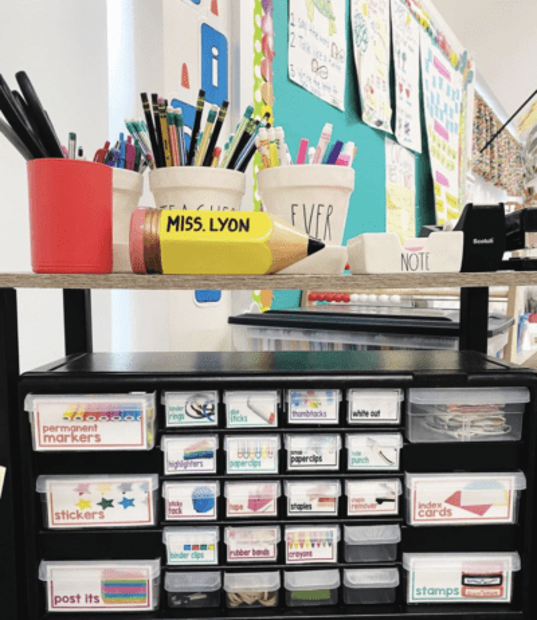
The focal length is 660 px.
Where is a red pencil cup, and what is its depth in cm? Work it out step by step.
Pixel: (70, 216)
Edges: (66, 159), (75, 273)
Size in pixels = sqrt((75 - 66)^2 + (273 - 159)^2) = 114 px
Actual size: about 10.5 cm
Distance from the camera = focal length * actual size / size in pixels = 660 * 10.5 / 114 = 60.8 cm
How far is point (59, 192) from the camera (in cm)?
59.9
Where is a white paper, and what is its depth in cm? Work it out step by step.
Pixel: (442, 126)
Edges: (426, 32), (449, 219)
Size in pixels = sqrt((449 - 426)^2 + (219 - 32)^2) = 188 px
Actual size: about 68.9 cm
Distance from the camera = focal length * actual size / size in pixels = 660 * 68.9 / 188 = 241.9 cm
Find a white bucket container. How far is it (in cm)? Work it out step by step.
Pixel: (124, 214)
Edges: (118, 273), (128, 171)
Size in pixels = sqrt((128 - 118)^2 + (273 - 171)^2) = 102 px
Actual size: about 11.0 cm
Distance from the camera = focal length * actual size / size in pixels = 660 * 11.0 / 102 = 71.2 cm
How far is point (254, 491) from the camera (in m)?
0.649
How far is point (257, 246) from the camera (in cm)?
60.2
